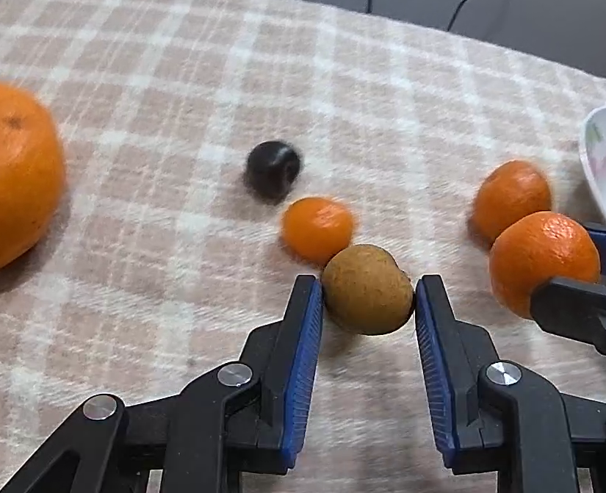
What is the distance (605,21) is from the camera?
1.421 feet

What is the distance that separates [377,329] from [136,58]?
0.19 m

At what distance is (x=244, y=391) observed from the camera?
0.270 feet

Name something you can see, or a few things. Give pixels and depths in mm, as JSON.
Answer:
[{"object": "brown fruit", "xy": [367, 287], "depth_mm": 115}]

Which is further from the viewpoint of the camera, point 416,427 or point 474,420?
point 416,427

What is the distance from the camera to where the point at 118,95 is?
204 mm

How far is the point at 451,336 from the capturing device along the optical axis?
9.3 cm

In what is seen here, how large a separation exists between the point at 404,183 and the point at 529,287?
0.314ft

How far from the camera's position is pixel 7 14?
0.720 ft

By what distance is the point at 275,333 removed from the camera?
0.331 ft

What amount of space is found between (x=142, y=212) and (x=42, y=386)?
0.08 meters

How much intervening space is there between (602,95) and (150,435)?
0.39 m

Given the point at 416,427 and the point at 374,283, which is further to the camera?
the point at 416,427

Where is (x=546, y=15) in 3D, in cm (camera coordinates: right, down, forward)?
(29.5, -27.8, 44.1)

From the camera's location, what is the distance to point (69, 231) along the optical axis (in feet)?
0.53

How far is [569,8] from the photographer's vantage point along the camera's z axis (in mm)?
427

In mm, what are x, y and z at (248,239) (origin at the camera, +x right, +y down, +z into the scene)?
(-21, -2, 178)

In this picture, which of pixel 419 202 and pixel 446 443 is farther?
pixel 419 202
